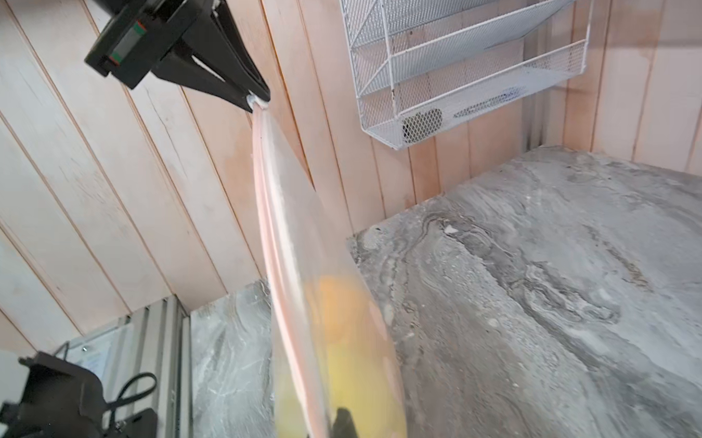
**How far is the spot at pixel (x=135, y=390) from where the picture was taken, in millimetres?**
Roughly 401 mm.

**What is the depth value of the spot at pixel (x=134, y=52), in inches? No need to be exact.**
8 in from the camera.

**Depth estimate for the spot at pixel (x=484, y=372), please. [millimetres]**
Estimated at 328 mm.

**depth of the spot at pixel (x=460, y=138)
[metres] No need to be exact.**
Approximately 0.68 m.

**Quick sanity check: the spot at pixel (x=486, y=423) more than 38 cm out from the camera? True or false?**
false

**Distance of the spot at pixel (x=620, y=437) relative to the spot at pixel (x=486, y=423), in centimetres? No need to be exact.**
Somewhere around 9 cm.

